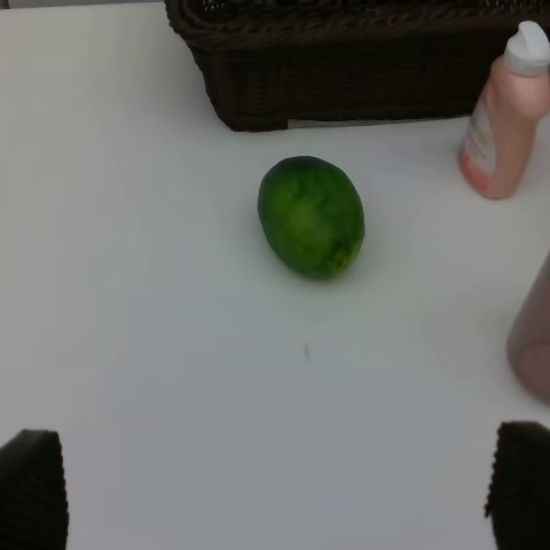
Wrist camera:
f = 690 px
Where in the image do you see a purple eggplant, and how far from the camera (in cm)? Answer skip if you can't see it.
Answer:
skip
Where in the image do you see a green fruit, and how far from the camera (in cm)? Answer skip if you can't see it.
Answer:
<312, 215>, 42.1 centimetres
